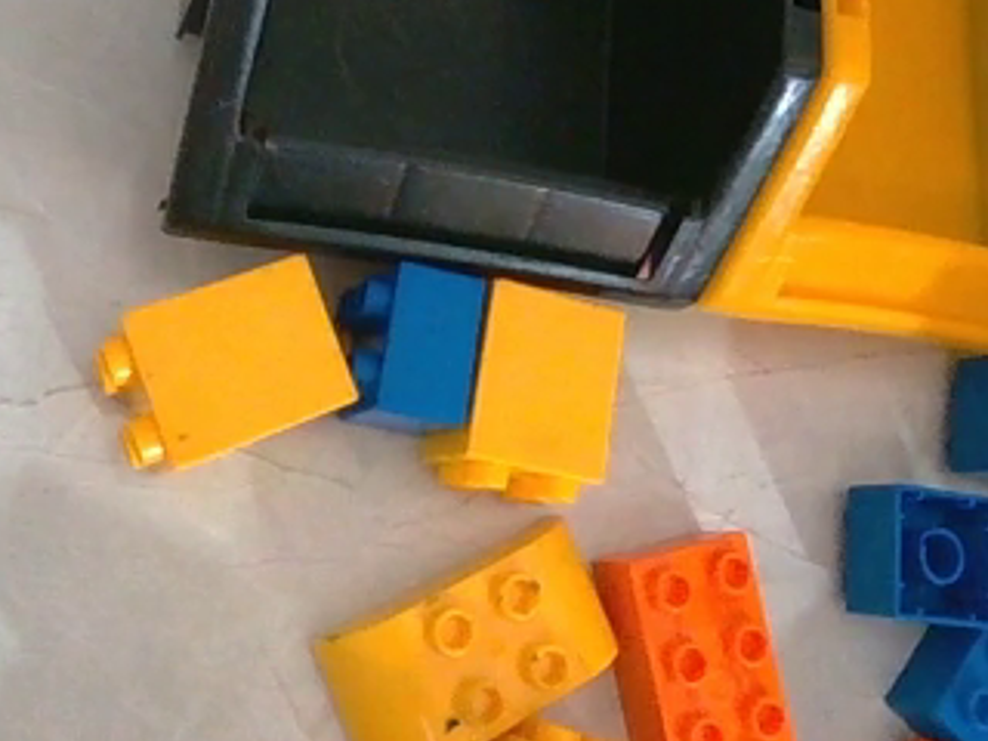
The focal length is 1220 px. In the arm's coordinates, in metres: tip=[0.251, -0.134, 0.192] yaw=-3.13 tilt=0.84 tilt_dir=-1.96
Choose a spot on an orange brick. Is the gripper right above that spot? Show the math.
Orange brick: pixel (696, 646)
Spot straight below the gripper: (147, 614)
Error right in the picture ~ 0.114 m
Error up in the picture ~ -0.008 m
Picture right, in the arm's axes = (cos(yaw), sin(yaw)) = (cos(-3.13), sin(-3.13)) = (-1.000, -0.012)
Picture up, in the arm's axes = (-sin(yaw), cos(yaw)) = (0.012, -1.000)
Move = error right * picture right + error up * picture up = 0.114 * (-1.000, -0.012) + (-0.008) * (0.012, -1.000) = (-0.114, 0.007) m
Goal = tip + move = (0.251, -0.134) + (-0.114, 0.007) = (0.137, -0.127) m
Distance to move = sqrt((-0.114)**2 + 0.007**2) = 0.114 m
Lined up (within 0.02 m)? 0.114 >= 0.02, so no
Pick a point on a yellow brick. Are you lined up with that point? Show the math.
Yellow brick: pixel (236, 362)
Spot straight below the gripper: (147, 614)
Error right in the picture ~ 0.009 m
Error up in the picture ~ 0.047 m
Picture right, in the arm's axes = (cos(yaw), sin(yaw)) = (cos(-3.13), sin(-3.13)) = (-1.000, -0.012)
Picture up, in the arm's axes = (-sin(yaw), cos(yaw)) = (0.012, -1.000)
Move = error right * picture right + error up * picture up = 0.009 * (-1.000, -0.012) + 0.047 * (0.012, -1.000) = (-0.008, -0.047) m
Goal = tip + move = (0.251, -0.134) + (-0.008, -0.047) = (0.243, -0.181) m
Distance to move = sqrt((-0.008)**2 + (-0.047)**2) = 0.048 m
Lined up (within 0.02 m)? 0.048 >= 0.02, so no
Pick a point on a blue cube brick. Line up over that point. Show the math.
Blue cube brick: pixel (921, 554)
Spot straight below the gripper: (147, 614)
Error right in the picture ~ 0.179 m
Error up in the picture ~ 0.011 m
Picture right, in the arm's axes = (cos(yaw), sin(yaw)) = (cos(-3.13), sin(-3.13)) = (-1.000, -0.012)
Picture up, in the arm's axes = (-sin(yaw), cos(yaw)) = (0.012, -1.000)
Move = error right * picture right + error up * picture up = 0.179 * (-1.000, -0.012) + 0.011 * (0.012, -1.000) = (-0.179, -0.013) m
Goal = tip + move = (0.251, -0.134) + (-0.179, -0.013) = (0.072, -0.147) m
Distance to move = sqrt((-0.179)**2 + (-0.013)**2) = 0.179 m
Lined up before moving (within 0.02 m)? 0.179 >= 0.02, so no
